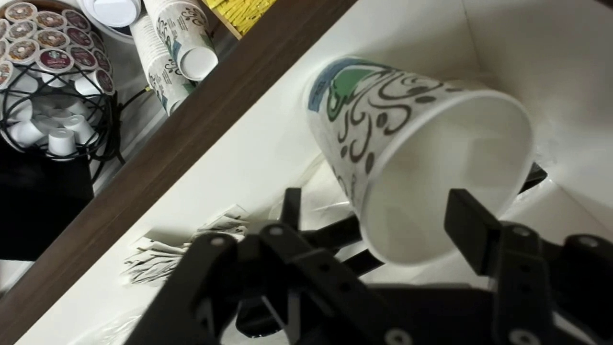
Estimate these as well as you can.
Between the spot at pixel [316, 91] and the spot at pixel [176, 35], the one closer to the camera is the spot at pixel [316, 91].
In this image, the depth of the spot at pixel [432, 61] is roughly 10.4 inches.
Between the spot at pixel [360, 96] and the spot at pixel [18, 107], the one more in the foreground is the spot at pixel [360, 96].
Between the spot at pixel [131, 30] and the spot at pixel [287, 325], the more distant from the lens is the spot at pixel [131, 30].
